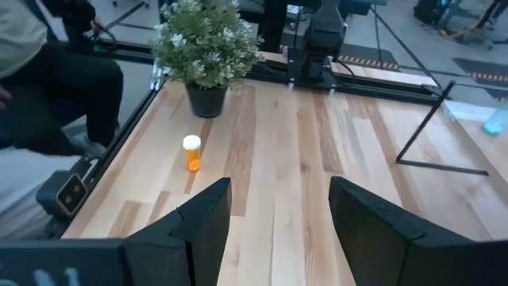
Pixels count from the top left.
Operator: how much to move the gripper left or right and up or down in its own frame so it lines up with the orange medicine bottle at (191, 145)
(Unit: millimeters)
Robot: To center the orange medicine bottle at (191, 145) on the tool axis, the gripper moves 112 millimeters to the left and 85 millimeters down.
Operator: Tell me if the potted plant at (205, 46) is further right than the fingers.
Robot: no
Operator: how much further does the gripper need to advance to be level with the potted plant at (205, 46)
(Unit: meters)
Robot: Depth-wise, along the approach, the potted plant at (205, 46) lies in front of the fingers by 0.346 meters.
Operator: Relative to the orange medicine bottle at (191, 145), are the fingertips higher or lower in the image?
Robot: In the image, the fingertips appear lower than the orange medicine bottle at (191, 145).
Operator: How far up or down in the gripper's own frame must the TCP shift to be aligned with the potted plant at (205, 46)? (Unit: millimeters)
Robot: The gripper's vertical error to the potted plant at (205, 46), expressed in its own frame, is 59 millimeters up.
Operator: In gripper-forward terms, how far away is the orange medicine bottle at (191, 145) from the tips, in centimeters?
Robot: The fingertips would draw even with the orange medicine bottle at (191, 145) after a forward move of 27.6 centimeters.
